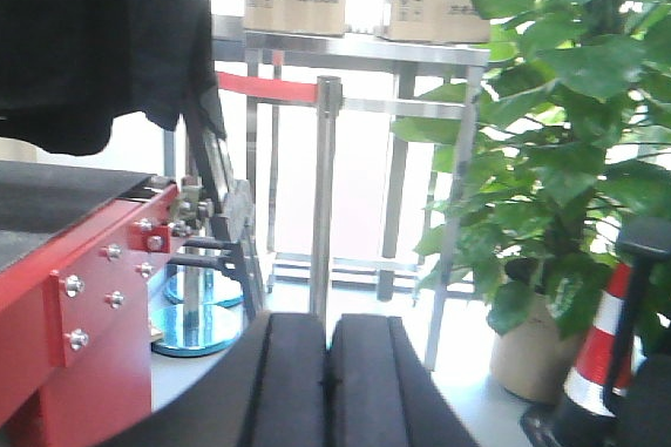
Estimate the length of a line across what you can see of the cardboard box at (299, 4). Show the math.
True size ≈ 24.5 cm
Edge pixels: (245, 4), (345, 4)
Apparent size = 345 − 245 = 100 px
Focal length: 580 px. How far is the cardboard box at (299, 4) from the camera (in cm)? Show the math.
Depth = focal length × true size / apparent size = 580 × 24.5 / 100 = 142.1 cm
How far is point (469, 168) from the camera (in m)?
1.519
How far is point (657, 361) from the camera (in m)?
1.002
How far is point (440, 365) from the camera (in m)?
1.801
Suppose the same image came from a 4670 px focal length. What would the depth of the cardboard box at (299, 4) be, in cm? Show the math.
Depth = focal length × true size / apparent size = 4670 × 24.5 / 100 = 1144.2 cm
